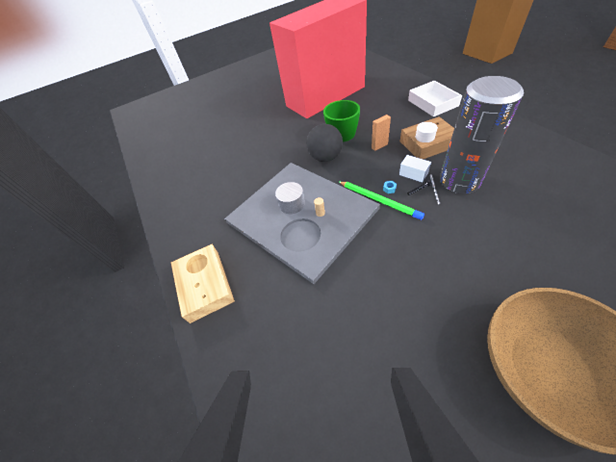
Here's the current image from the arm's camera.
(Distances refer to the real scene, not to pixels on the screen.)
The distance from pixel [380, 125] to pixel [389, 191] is 108 mm.
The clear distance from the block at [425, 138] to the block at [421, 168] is 21 mm.
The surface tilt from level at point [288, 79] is 90 deg.
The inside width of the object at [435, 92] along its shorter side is 51 mm.
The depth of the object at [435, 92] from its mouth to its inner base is 17 mm.
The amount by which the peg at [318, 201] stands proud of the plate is 24 mm.
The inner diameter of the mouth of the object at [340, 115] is 53 mm.
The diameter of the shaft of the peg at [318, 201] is 12 mm.
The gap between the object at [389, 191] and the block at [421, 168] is 25 mm.
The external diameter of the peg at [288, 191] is 37 mm.
